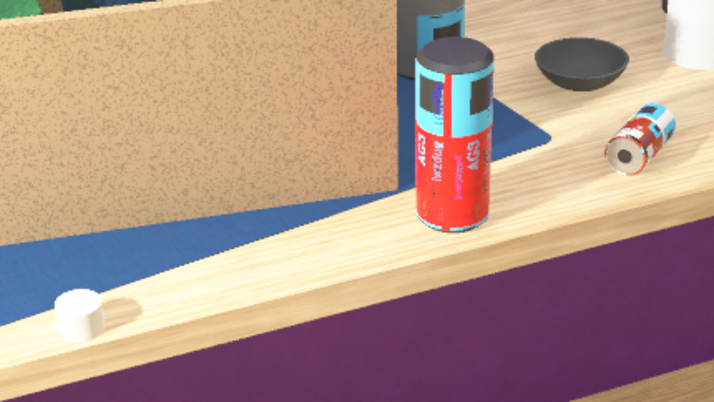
Of the two, pixel 527,251 and the bowl at 581,63, the farther is the bowl at 581,63.
Measured from the camera, pixel 239,53 is 1.051 metres away.
Looking through the camera, pixel 306,29 is about 1.053 metres away.
